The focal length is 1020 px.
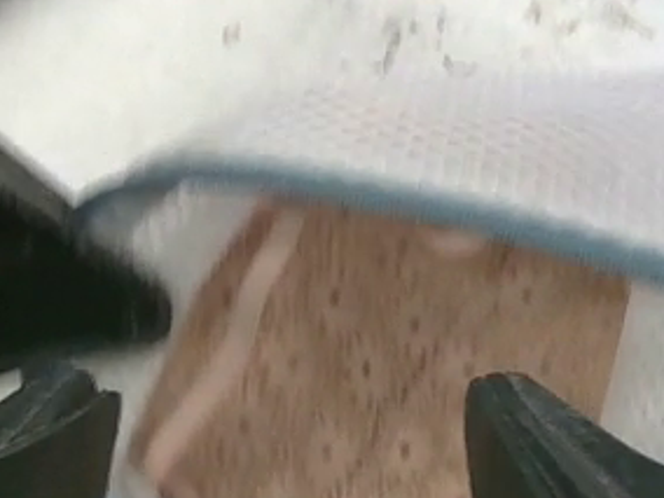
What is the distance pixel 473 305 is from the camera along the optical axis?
0.262m

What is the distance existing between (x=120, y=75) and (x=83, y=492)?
0.273 meters

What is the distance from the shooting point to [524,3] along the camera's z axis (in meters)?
0.345

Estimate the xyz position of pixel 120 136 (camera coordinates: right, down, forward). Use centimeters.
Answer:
(-7.7, -4.1, 36.6)

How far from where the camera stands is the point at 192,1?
384 mm

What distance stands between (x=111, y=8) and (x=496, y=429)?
0.311 metres

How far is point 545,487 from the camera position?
0.101m

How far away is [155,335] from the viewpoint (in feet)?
0.721

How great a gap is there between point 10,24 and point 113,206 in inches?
9.02

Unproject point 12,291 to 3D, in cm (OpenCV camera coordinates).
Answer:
(-6.2, 0.8, 19.6)

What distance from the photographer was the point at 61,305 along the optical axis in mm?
203

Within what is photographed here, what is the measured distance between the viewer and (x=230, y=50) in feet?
1.211

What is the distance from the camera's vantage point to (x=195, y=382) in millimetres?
233

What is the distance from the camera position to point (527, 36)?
0.339 m

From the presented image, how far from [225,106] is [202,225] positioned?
148 millimetres

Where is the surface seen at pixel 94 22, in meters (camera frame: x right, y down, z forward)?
(-0.092, -0.088, 0.392)
